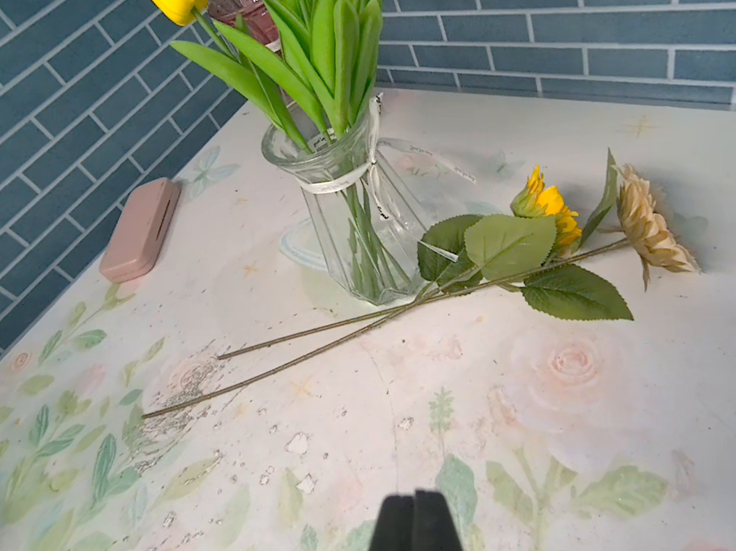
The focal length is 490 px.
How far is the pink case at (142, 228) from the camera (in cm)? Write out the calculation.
True span ≈ 15.7 cm
Edges: (119, 282), (165, 178)
Span in pixels = sqrt((165 - 119)^2 + (282 - 178)^2) = 114 px
Distance = focal length * true span / span in pixels = 490 * 15.7 / 114 = 67.5 cm
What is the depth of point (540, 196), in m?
0.422
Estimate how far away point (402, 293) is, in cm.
48.8
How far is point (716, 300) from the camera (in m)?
0.389
